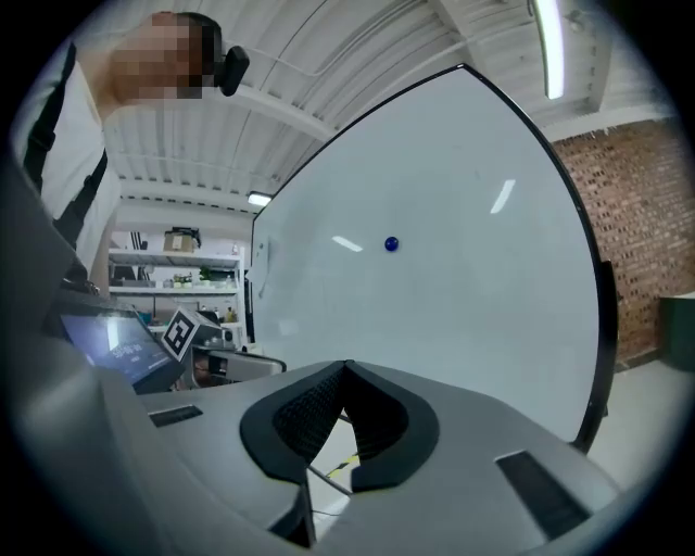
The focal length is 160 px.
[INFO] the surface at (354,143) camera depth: 0.449 meters
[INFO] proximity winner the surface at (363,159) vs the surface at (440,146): The surface at (440,146)
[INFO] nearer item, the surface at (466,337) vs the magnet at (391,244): The surface at (466,337)
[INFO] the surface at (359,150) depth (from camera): 0.432 meters
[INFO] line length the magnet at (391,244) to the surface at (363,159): 0.293 meters
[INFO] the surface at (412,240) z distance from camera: 0.326 meters
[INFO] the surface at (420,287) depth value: 0.309 meters
